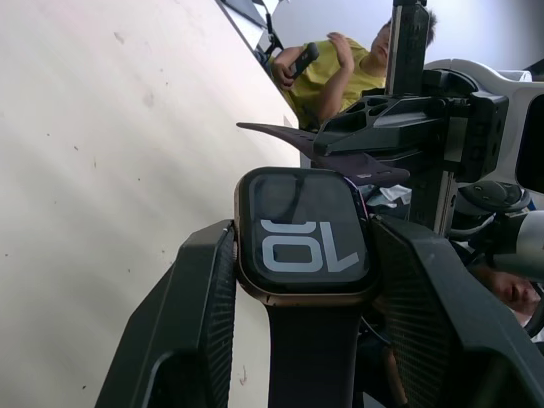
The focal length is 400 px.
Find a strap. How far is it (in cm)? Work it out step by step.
Location: (308, 381)
Edges: (270, 371), (354, 372)
Span in the image = √((354 − 270)² + (372 − 371)²) = 84 px
Physical span ≈ 2.0 cm
Depth = focal length × physical span ÷ span in the image = 400 × 2.0 ÷ 84 = 9.5 cm
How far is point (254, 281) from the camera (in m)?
0.09
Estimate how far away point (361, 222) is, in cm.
10.2
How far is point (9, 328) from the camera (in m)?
0.12
